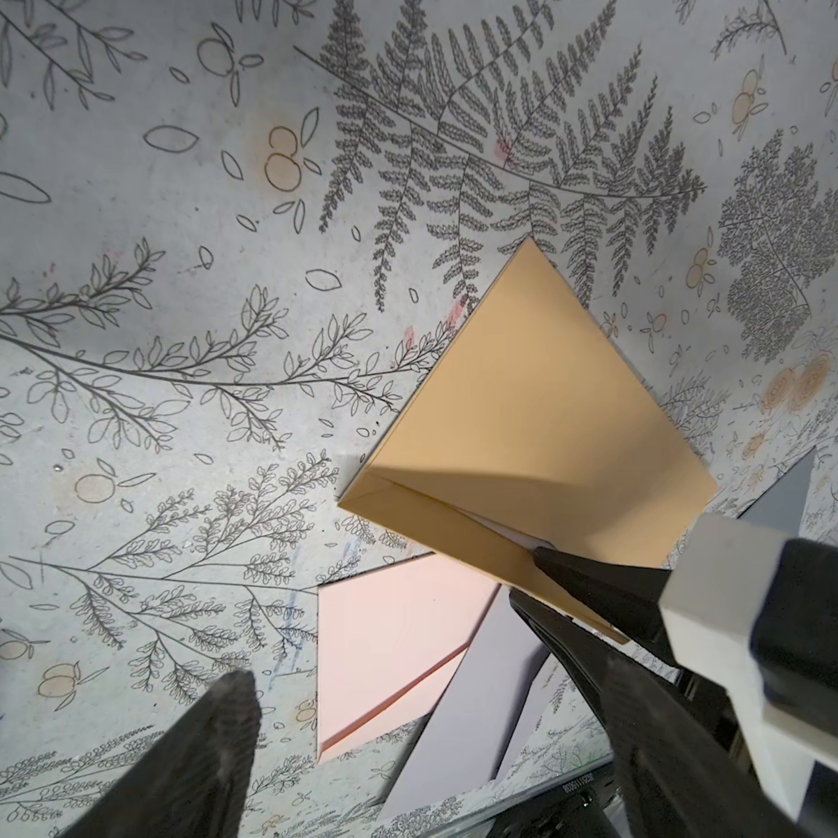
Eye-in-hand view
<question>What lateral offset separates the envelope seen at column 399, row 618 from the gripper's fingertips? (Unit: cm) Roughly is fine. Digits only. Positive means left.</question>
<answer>+1</answer>
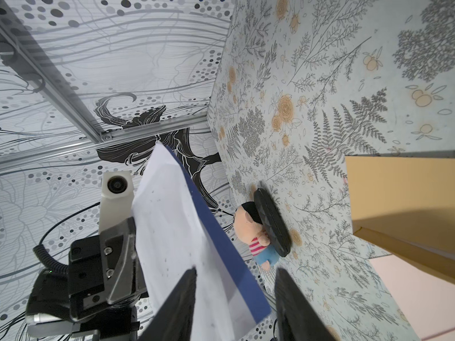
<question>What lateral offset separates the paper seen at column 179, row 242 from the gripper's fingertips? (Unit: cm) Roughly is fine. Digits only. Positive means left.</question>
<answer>+4</answer>
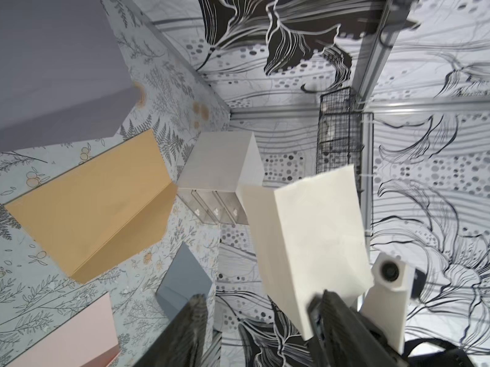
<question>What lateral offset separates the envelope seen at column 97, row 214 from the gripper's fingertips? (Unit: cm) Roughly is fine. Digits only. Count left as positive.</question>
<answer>+24</answer>
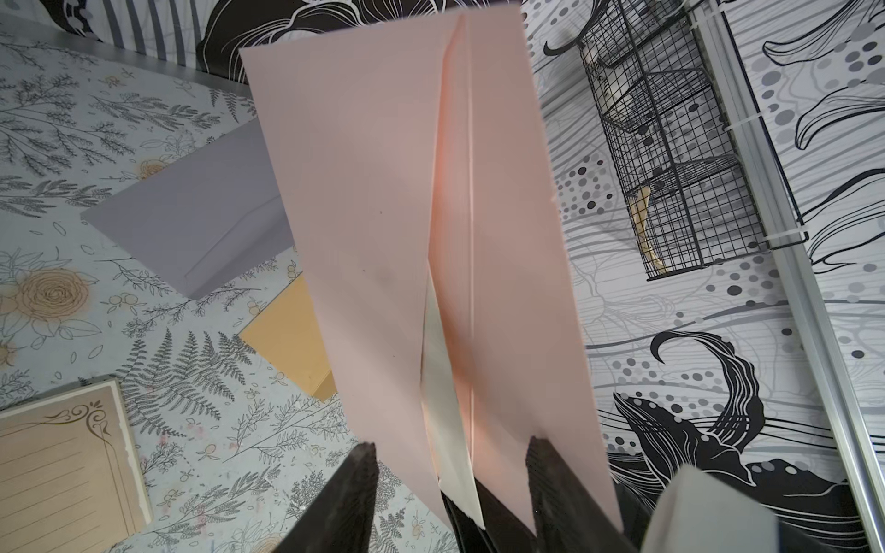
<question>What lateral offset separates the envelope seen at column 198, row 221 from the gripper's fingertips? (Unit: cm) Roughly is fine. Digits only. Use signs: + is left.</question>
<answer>+29</answer>
